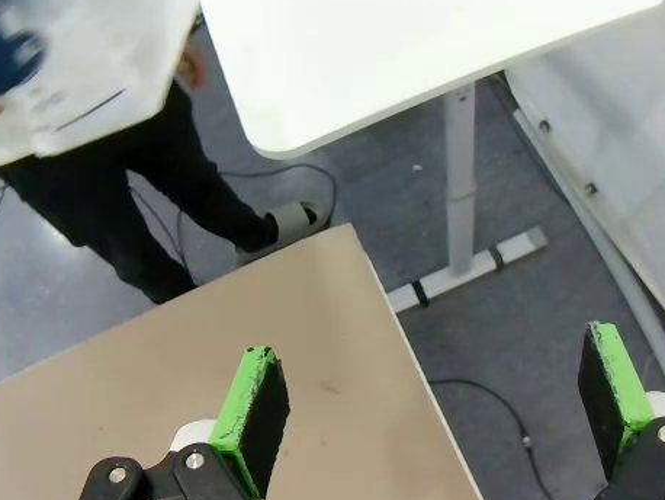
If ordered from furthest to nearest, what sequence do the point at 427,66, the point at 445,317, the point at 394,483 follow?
1. the point at 445,317
2. the point at 427,66
3. the point at 394,483

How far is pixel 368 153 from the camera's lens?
5.290ft

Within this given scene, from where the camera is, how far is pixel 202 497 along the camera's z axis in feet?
0.29

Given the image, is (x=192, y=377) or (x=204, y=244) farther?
(x=204, y=244)

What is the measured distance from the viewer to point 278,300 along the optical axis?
44.8cm

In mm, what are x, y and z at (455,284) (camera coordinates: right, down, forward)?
(334, 95, 1411)

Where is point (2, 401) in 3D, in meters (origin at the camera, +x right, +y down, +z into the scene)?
(-0.340, 0.156, 0.451)

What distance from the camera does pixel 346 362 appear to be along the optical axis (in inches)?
16.08

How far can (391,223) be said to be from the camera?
58.52 inches

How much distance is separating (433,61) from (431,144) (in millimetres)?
1060

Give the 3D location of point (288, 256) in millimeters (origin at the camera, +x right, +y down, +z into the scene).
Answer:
(-40, 6, 468)

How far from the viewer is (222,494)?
88mm

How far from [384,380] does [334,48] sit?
38.2 centimetres

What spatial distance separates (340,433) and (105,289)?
141.1 cm

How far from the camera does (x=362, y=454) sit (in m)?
0.37

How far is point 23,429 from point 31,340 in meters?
1.34

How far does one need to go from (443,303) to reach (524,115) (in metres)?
0.61

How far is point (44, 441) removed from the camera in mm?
421

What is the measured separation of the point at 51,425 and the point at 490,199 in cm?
136.9

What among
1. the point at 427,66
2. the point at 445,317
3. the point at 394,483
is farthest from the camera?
the point at 445,317

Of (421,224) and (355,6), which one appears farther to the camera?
(421,224)

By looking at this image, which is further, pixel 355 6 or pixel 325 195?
pixel 325 195

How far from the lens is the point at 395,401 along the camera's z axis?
38.4 centimetres
